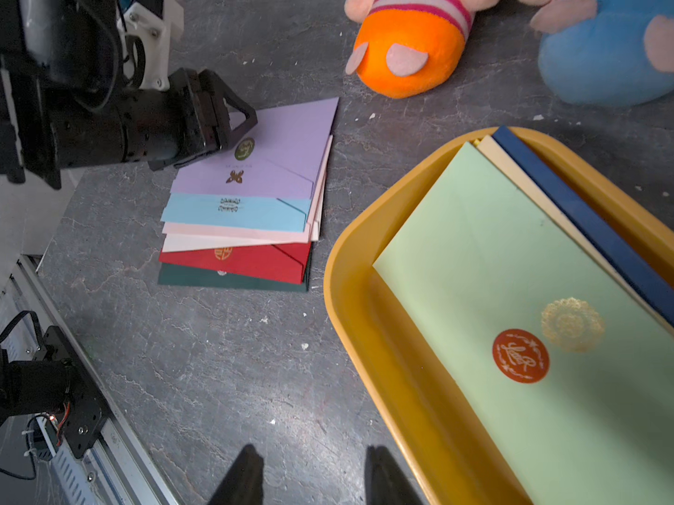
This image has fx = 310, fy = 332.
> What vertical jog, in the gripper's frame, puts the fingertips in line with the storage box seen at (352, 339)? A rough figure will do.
down: 38 millimetres
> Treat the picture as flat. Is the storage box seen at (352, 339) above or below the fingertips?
above
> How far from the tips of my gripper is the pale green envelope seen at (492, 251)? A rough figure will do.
151 millimetres
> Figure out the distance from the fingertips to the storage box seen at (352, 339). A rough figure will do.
116 millimetres
